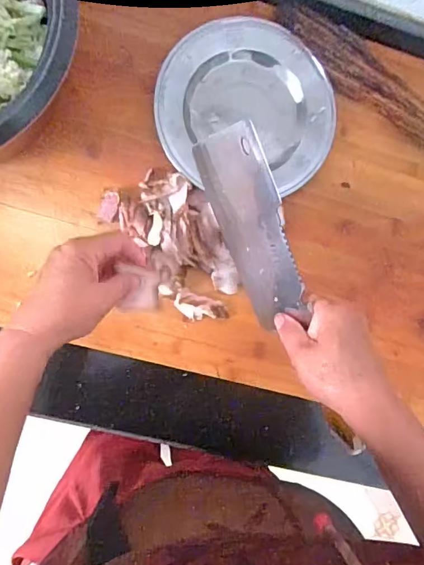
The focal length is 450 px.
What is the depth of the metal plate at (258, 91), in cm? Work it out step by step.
Opposite edges: (153, 107), (335, 107)
Real size ≈ 21.6 cm
Size in pixels = 335 - 153 = 182 px
Distance = focal length * real size / size in pixels = 450 * 21.6 / 182 = 53.4 cm
